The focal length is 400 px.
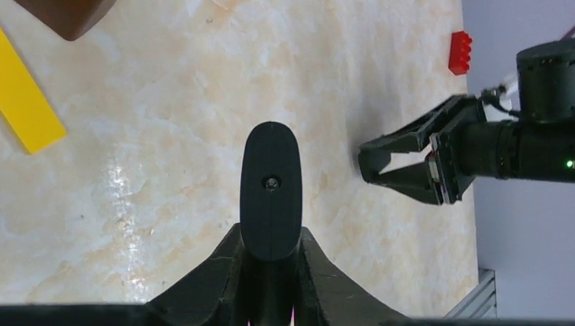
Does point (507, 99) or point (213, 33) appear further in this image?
point (507, 99)

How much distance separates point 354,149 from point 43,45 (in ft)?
1.12

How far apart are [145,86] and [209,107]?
0.06 m

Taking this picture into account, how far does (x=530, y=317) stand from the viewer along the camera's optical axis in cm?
78.7

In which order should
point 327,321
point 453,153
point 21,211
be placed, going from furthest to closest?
point 453,153 > point 21,211 > point 327,321

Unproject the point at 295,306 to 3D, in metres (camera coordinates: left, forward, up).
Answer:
(-0.002, 0.117, -0.043)

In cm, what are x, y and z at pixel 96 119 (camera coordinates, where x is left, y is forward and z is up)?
(13.2, 27.3, 3.0)

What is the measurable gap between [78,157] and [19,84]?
2.24 inches

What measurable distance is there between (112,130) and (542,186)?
0.75 metres

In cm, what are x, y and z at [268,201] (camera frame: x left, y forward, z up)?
(0.5, 9.9, -0.9)

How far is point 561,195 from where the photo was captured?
72.2 centimetres

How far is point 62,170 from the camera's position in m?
0.26

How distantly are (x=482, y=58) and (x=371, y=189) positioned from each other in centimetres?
43.7

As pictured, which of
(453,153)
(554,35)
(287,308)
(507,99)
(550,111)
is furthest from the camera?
(554,35)

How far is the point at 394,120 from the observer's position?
55.8cm

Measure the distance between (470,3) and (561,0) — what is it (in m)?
0.14

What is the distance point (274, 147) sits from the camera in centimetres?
10.2

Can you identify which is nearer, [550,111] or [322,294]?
[322,294]

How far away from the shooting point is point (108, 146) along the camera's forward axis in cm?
27.8

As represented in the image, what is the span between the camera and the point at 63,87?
0.26 meters

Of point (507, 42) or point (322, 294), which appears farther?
point (507, 42)

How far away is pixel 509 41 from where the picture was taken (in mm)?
745

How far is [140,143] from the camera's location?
296 mm
